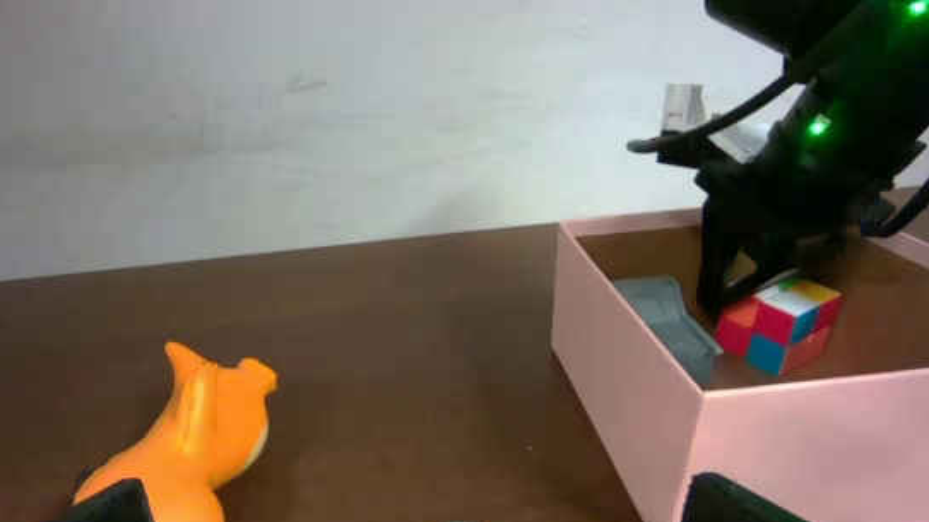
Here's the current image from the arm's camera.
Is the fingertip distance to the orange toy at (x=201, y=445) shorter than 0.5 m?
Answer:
Yes.
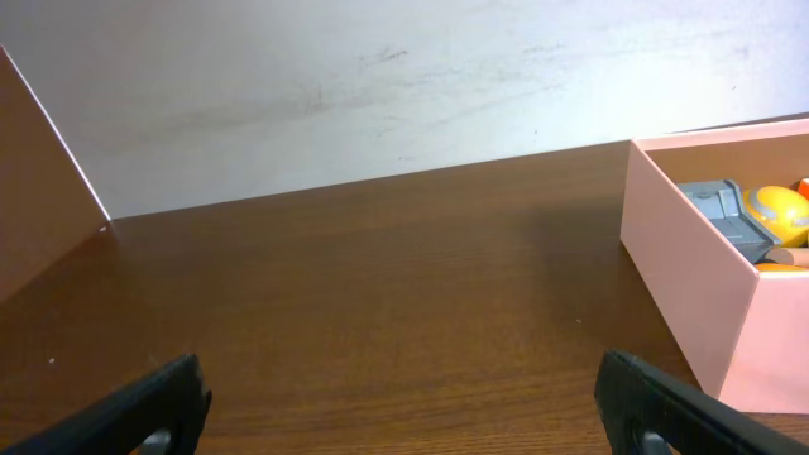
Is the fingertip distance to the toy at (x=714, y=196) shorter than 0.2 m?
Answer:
No.
